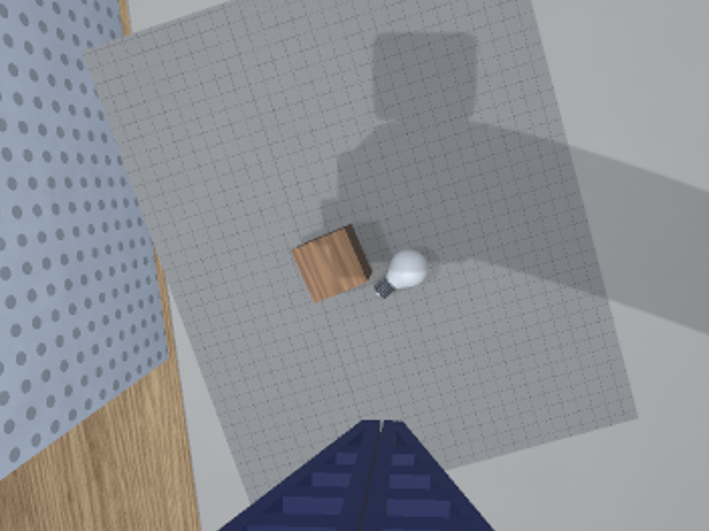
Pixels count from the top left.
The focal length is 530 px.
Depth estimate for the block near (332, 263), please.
It's about 340 mm away.
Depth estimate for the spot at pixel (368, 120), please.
It's about 359 mm away.
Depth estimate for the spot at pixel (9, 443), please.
It's about 706 mm away.
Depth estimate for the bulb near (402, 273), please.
It's about 347 mm away.
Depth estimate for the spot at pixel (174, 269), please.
It's about 392 mm away.
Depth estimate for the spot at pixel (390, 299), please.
It's about 377 mm away.
